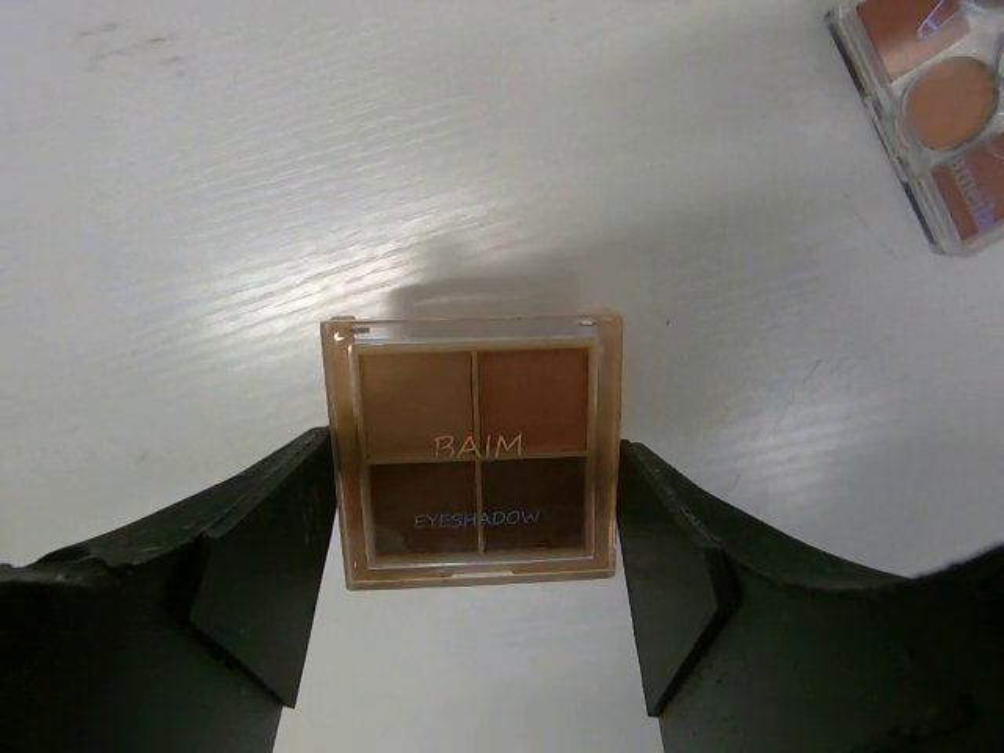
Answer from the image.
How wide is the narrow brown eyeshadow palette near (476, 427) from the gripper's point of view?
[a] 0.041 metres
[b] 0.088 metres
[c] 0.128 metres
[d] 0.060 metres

d

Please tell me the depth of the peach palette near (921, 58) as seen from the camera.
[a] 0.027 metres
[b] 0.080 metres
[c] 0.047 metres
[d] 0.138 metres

d

